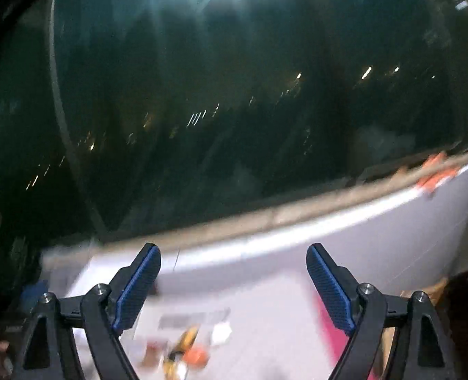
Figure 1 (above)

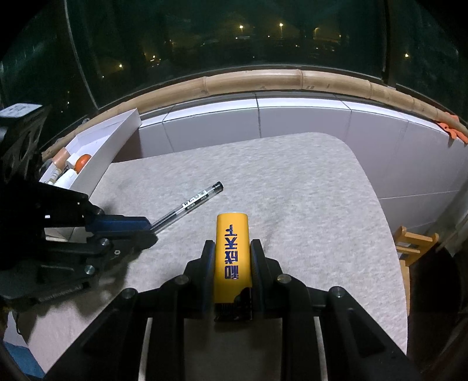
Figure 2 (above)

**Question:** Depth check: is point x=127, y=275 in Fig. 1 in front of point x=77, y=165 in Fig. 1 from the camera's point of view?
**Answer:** Yes.

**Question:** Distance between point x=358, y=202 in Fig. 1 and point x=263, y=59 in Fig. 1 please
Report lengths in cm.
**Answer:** Roughly 51.7 centimetres.

